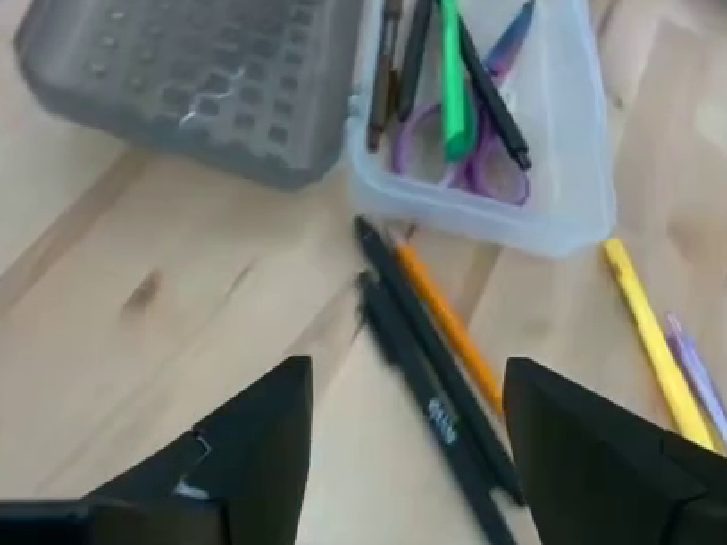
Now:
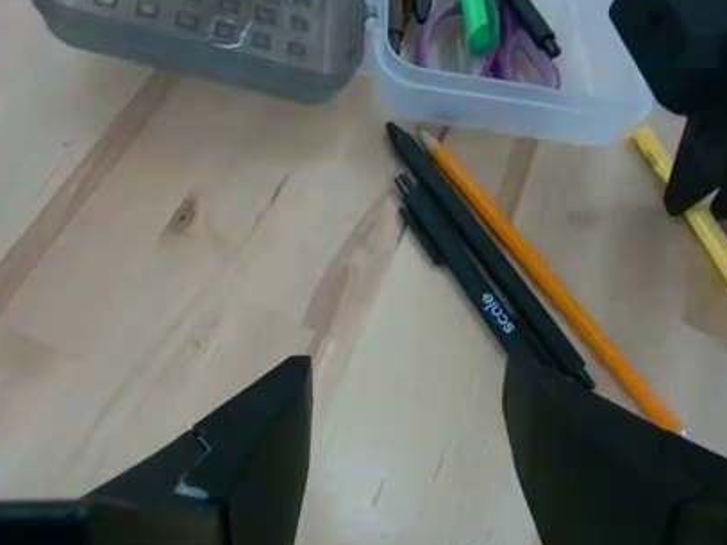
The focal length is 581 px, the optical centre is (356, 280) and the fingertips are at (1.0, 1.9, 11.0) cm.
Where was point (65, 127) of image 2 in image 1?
[38, 191]
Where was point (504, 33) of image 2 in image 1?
[481, 138]
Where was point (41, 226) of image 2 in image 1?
[0, 291]
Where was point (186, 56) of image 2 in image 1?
[168, 136]
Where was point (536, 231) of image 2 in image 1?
[491, 336]
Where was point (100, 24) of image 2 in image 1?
[86, 96]
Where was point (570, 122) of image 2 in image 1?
[534, 235]
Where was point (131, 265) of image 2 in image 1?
[85, 339]
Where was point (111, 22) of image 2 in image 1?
[97, 95]
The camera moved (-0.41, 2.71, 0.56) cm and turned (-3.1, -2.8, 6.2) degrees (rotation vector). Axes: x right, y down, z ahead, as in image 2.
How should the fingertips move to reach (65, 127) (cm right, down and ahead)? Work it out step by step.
Same point in image 1: (38, 191)
Lens distortion: small
Corrected for the turn = (38, 191) rotated by (3.1, 2.8, -6.2) degrees = (62, 194)
Disparity in y = 194 - 127 = 67 px
Pixels from centre = 194 - 280 = -86 px
Depth = (focal length × move down - pixels from centre × move ahead) / disparity = (581 × 2.71 - (-86) × 0.56) / 67 = (1574.51 - (-48.16)) / 67 = 1622.67 / 67 = 24.2 cm
Right of the camera ≈ -12.3 cm
Down from the camera ≈ -6.4 cm
Offset = (right, down, depth) - fingertips = (-12.3, -6.4, 24.2) - (1.0, 1.9, 11.0) = (-13.3, -8.3, 13.2) cm
Between the fingers? no
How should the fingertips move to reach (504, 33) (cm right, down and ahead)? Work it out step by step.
Same point in image 1: (481, 138)
Lens distortion: small
Corrected for the turn = (481, 138) rotated by (3.1, 2.8, -6.2) degrees = (495, 88)
Disparity in y = 88 - 33 = 55 px
Pixels from centre = 88 - 280 = -192 px
Depth = (focal length × move down - pixels from centre × move ahead) / disparity = (581 × 2.71 - (-192) × 0.56) / 55 = (1574.51 - (-107.52)) / 55 = 1682.03 / 55 = 30.6 cm
Right of the camera = (x - centre x) × depth / focal length = (504 - 356) × 30.6 / 581 = 7.8 cm
Down from the camera = (y - centre y) × depth / focal length = (33 - 280) × 30.6 / 581 = -13.0 cm
Offset = (right, down, depth) - fingertips = (7.8, -13.0, 30.6) - (1.0, 1.9, 11.0) = (6.8, -14.9, 19.6) cm
Between the fingers? no
